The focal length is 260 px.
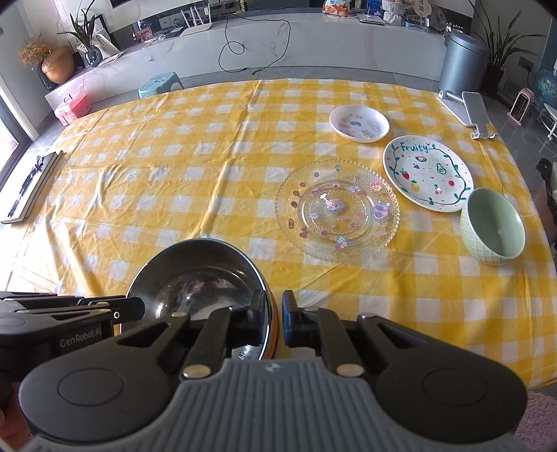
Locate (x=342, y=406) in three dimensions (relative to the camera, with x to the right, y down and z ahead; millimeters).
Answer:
(14, 35, 44)

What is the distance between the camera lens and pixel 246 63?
1320 mm

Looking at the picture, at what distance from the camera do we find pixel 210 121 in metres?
0.437

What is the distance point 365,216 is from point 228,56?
4.841 feet

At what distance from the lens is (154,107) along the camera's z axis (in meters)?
0.504

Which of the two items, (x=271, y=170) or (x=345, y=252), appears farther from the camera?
(x=271, y=170)

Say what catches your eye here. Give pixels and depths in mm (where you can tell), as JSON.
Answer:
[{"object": "white plate", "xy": [427, 172], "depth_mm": 319}, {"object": "clear glass plate", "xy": [337, 209]}, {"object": "small white dish", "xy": [359, 124], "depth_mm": 384}, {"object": "grey phone stand", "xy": [466, 110], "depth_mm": 345}, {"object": "pale green bowl", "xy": [493, 226], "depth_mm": 250}]

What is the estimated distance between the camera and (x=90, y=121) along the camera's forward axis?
551mm

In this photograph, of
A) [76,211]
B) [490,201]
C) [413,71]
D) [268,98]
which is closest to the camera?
[490,201]

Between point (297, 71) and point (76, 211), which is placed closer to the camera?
point (76, 211)

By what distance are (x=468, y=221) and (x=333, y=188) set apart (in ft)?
0.567

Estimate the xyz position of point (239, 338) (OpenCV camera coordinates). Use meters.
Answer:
(-0.013, 0.038, 0.090)

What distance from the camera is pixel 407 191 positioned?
0.987 ft

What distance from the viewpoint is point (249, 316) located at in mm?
99

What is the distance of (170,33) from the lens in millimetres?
1228

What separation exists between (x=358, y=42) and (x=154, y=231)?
1.466 metres

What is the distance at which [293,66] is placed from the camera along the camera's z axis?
131.7cm

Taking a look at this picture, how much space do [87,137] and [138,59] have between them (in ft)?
4.195
